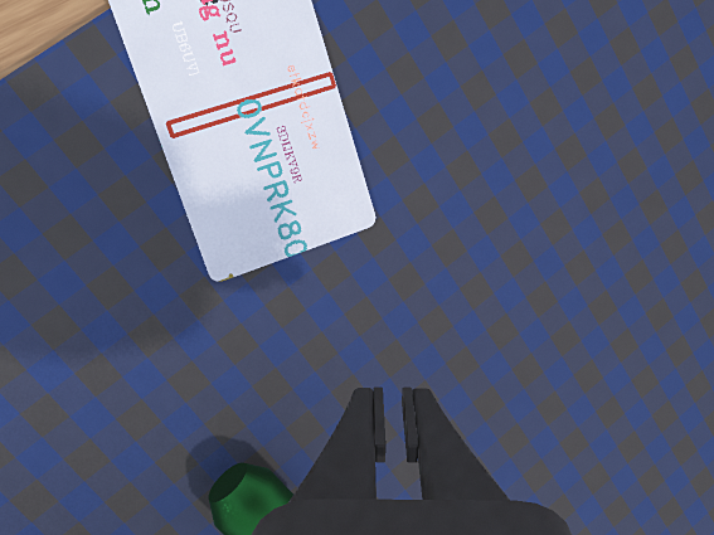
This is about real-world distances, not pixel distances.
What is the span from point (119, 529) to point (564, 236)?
6.74 inches

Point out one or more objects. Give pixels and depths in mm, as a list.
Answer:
- card (244,112): 212 mm
- plug (244,500): 209 mm

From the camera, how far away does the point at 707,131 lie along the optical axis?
0.264m

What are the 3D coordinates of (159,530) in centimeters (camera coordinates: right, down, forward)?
(-6.0, 8.0, 22.3)

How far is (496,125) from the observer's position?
0.781 ft

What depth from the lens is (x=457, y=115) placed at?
9.19 inches

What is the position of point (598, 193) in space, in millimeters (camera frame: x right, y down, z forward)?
(84, -26, 254)

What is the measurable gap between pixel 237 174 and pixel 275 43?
3.9 cm

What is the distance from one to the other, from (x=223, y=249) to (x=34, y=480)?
8.4 cm

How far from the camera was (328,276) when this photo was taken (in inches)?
8.97

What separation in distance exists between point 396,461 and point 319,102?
11.9 cm

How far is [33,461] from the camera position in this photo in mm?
209

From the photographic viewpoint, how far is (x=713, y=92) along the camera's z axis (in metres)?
0.262

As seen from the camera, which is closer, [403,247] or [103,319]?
[103,319]

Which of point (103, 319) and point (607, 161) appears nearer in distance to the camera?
point (103, 319)

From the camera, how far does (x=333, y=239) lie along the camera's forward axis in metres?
0.226

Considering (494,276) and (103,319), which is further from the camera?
(494,276)

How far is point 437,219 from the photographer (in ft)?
0.776
